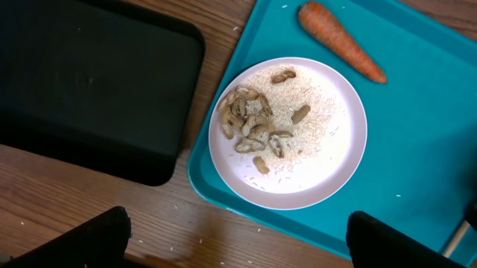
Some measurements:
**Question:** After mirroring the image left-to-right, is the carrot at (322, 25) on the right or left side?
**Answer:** left

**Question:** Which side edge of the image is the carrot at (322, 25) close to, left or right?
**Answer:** right

